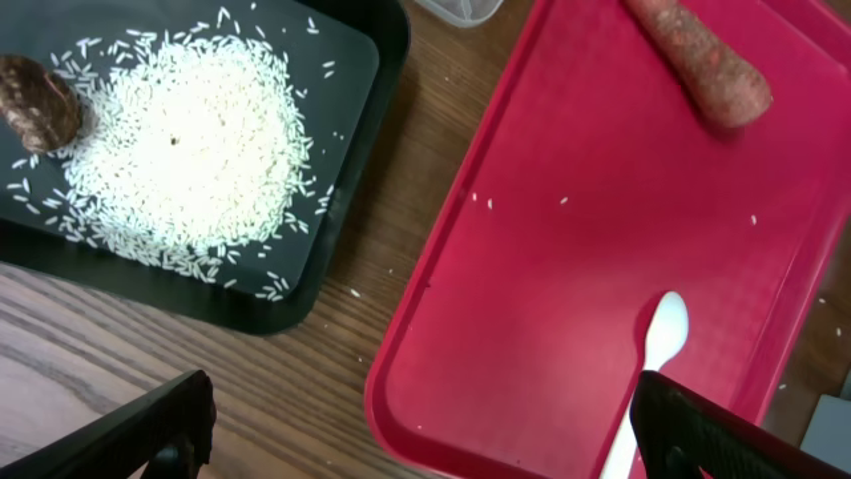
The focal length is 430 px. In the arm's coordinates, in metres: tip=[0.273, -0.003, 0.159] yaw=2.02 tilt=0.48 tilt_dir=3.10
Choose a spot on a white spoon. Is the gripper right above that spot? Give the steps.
White spoon: at (669, 323)
Where the gripper would land: (357, 283)
Error right in the image: about 0.225 m
Error up in the image: about -0.034 m
Image right, in the arm's axes = (cos(yaw), sin(yaw)) = (cos(2.02), sin(2.02)) = (-0.434, 0.901)
Image up, in the arm's axes = (-sin(yaw), cos(yaw)) = (-0.901, -0.434)
Move = error right * image right + error up * image up = 0.225 * (-0.434, 0.901) + (-0.034) * (-0.901, -0.434) = (-0.067, 0.217) m
New position = tip + move = (0.273, -0.003) + (-0.067, 0.217) = (0.206, 0.214) m
Distance to move = sqrt((-0.067)^2 + 0.217^2) = 0.227 m
Lined up (within 0.02 m)? 0.227 >= 0.02, so no
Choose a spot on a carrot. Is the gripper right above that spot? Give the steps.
Carrot: at (728, 87)
Where the gripper would land: (357, 283)
Error right in the image: about 0.238 m
Error up in the image: about 0.130 m
Image right, in the arm's axes = (cos(yaw), sin(yaw)) = (cos(2.02), sin(2.02)) = (-0.434, 0.901)
Image up, in the arm's axes = (-sin(yaw), cos(yaw)) = (-0.901, -0.434)
Move = error right * image right + error up * image up = 0.238 * (-0.434, 0.901) + 0.130 * (-0.901, -0.434) = (-0.220, 0.158) m
New position = tip + move = (0.273, -0.003) + (-0.220, 0.158) = (0.053, 0.155) m
Distance to move = sqrt((-0.220)^2 + 0.158^2) = 0.271 m
Lined up (within 0.02 m)? 0.271 >= 0.02, so no
